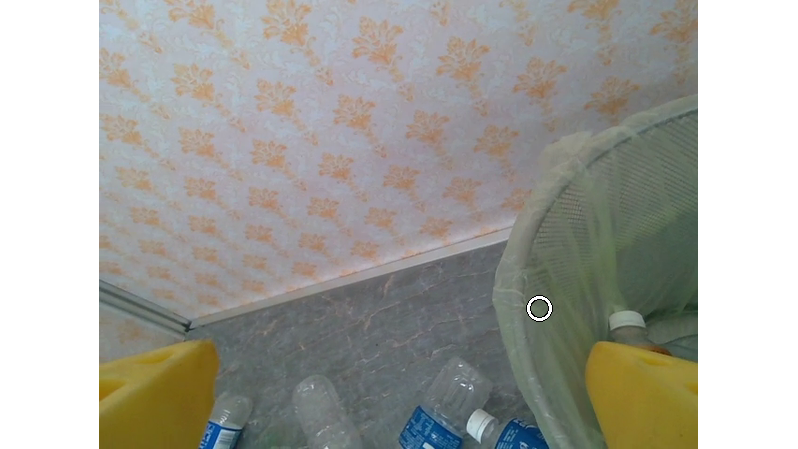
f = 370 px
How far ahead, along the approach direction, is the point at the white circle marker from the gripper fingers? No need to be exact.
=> About 4 inches along the axis.
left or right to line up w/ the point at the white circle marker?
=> I'm going with right.
